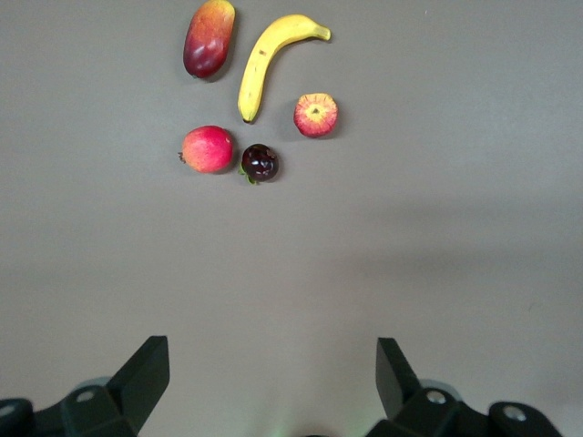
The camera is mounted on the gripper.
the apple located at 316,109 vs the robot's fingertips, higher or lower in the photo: higher
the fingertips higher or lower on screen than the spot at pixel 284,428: higher
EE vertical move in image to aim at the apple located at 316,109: up
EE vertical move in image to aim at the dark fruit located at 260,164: up
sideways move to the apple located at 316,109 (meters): 0.043 to the right
